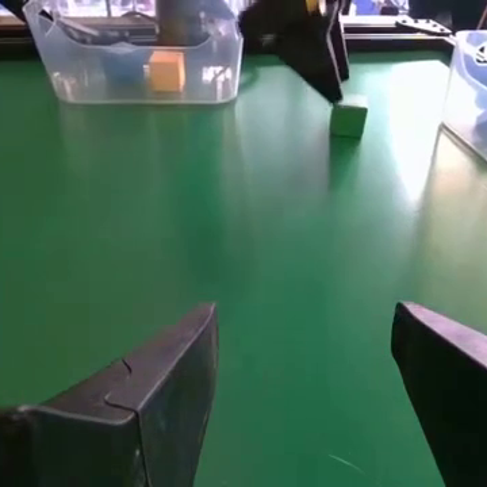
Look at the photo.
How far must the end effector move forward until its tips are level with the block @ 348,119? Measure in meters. About 0.336 meters.
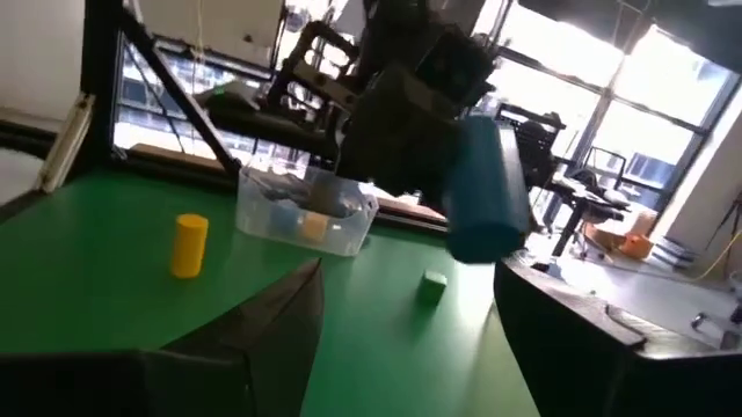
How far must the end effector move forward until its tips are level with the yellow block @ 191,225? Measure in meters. About 0.255 meters.
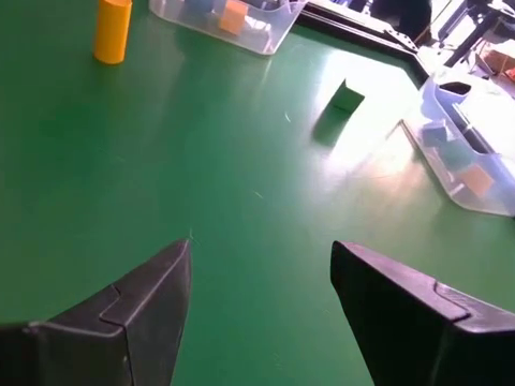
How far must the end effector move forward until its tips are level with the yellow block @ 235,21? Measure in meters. About 0.417 meters.
